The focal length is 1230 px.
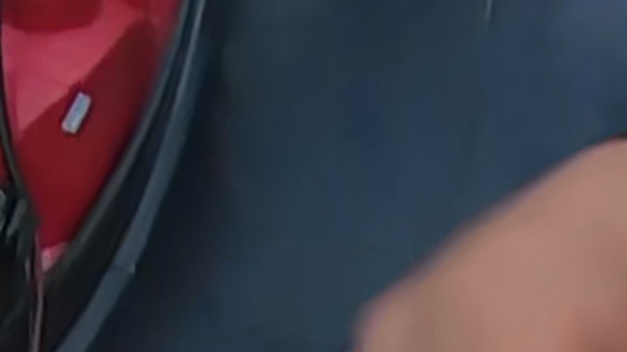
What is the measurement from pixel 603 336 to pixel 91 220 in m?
0.295

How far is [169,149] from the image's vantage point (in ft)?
1.615

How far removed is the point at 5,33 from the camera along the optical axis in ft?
1.397

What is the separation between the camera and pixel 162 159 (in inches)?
19.32

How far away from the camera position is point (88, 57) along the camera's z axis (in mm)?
438

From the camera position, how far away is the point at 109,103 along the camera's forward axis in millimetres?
459

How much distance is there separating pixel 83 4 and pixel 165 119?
0.254 feet

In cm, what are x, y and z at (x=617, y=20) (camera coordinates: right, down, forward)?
(12.3, -6.3, 50.3)

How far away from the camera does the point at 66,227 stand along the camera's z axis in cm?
47.2

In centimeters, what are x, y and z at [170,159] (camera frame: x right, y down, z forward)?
(-5.7, -0.7, 49.4)

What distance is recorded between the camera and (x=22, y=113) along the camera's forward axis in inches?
17.08

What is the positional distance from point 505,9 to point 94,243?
187 millimetres

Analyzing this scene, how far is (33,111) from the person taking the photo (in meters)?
0.433

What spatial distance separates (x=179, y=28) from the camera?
487 mm

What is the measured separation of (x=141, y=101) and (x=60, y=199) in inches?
1.94

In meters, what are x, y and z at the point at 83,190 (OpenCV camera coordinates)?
(-0.088, 0.006, 0.470)

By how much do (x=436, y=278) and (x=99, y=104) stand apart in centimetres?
25.0

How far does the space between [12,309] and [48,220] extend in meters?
0.047
